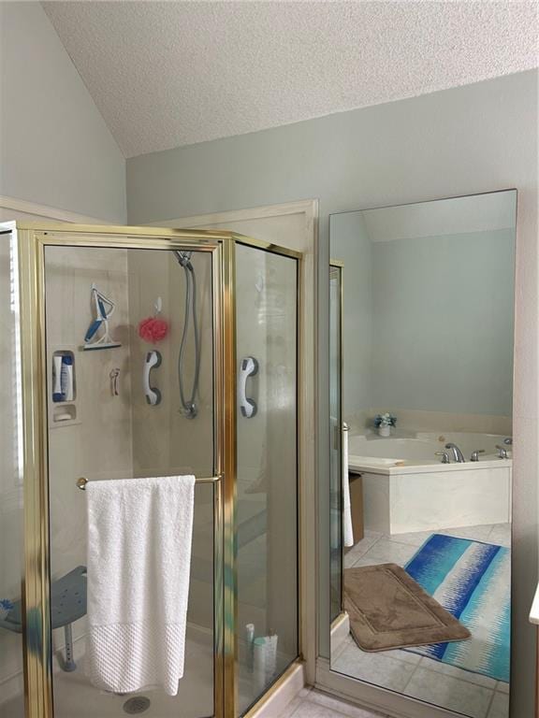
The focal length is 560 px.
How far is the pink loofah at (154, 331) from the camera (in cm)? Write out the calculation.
Endpoints: (138, 329), (169, 329)
Actual span ≈ 10.2 cm
Span in pixels = 169 - 138 = 31 px
Distance from the camera = focal length · actual span / span in pixels = 560 · 10.2 / 31 = 184.3 cm
